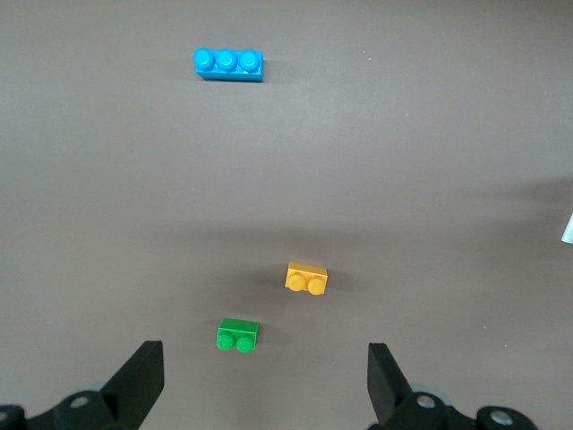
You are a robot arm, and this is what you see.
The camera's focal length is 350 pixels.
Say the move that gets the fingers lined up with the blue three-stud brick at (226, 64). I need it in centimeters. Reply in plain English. To point right at the blue three-stud brick at (226, 64), I need to shift 7.8 centimetres to the left and 24.7 centimetres up.
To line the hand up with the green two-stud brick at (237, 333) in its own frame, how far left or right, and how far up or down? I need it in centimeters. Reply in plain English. To line the gripper up with the green two-stud brick at (237, 333) in its own frame, it should move 7.3 centimetres to the left and 15.6 centimetres down.
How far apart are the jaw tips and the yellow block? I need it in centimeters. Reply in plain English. Measured at the fingertips, my distance to the yellow block is 37.5 centimetres.
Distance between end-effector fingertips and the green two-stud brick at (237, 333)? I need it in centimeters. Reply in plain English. The distance separating the green two-stud brick at (237, 333) from the fingertips is 41.6 centimetres.
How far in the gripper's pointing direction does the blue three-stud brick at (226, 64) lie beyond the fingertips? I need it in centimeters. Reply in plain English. The axial distance from the jaws to the blue three-stud brick at (226, 64) is 33.6 centimetres.
